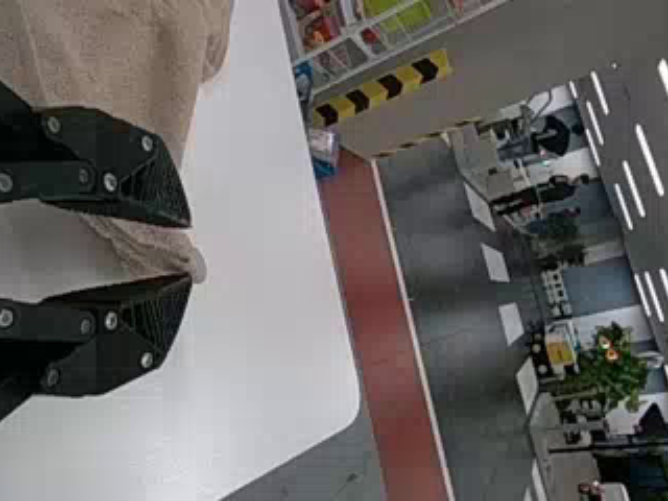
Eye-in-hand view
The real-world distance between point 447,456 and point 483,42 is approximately 2.55 meters.
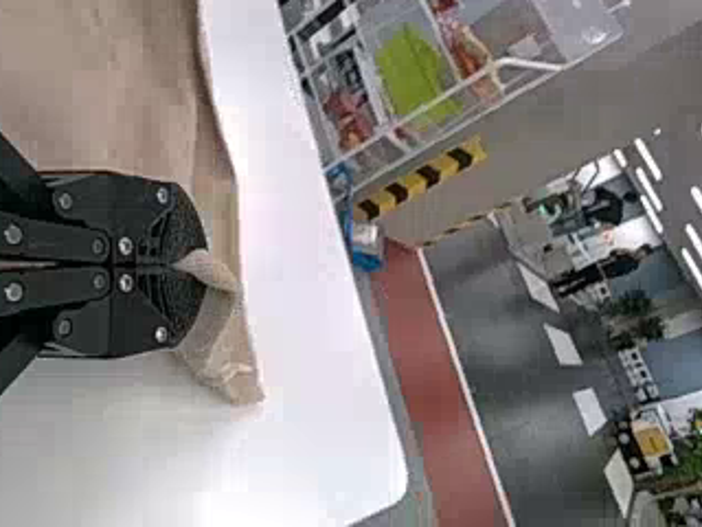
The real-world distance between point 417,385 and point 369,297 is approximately 0.53 meters.
